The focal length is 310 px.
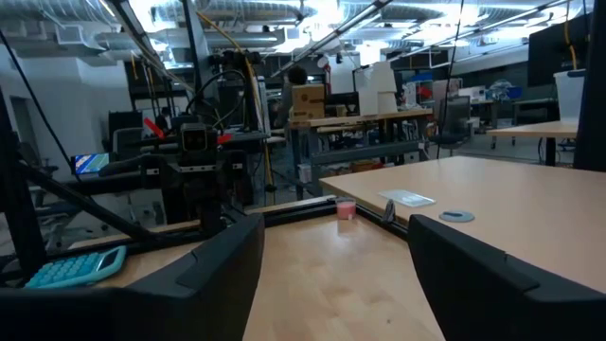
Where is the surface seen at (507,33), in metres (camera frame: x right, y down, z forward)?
(3.293, -2.260, 5.001)

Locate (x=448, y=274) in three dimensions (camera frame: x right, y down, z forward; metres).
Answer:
(0.040, 0.029, 0.085)

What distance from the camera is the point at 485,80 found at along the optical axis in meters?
5.28

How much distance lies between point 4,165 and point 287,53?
5194mm

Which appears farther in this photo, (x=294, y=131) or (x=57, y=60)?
(x=57, y=60)

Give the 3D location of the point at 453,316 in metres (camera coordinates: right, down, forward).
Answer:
(0.040, 0.040, 0.084)

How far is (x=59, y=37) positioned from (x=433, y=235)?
18.535ft

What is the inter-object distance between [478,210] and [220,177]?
590 millimetres

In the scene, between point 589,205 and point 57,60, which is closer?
point 589,205

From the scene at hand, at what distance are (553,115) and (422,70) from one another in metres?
3.68

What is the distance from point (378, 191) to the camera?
967 millimetres

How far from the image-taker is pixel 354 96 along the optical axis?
2.49 metres

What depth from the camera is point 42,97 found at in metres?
4.54

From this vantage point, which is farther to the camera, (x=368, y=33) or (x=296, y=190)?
(x=368, y=33)

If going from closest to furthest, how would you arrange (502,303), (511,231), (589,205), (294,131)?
(502,303) < (511,231) < (589,205) < (294,131)

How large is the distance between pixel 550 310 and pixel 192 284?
70 mm

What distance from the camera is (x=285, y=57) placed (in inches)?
212.95

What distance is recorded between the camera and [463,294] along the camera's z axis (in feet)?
0.26

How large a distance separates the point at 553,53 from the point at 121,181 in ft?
8.56

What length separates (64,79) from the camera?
467.5cm

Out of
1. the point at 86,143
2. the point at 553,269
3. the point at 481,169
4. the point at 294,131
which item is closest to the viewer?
the point at 553,269

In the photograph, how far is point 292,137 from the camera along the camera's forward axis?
9.222ft

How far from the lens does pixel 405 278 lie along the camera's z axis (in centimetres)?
47.6
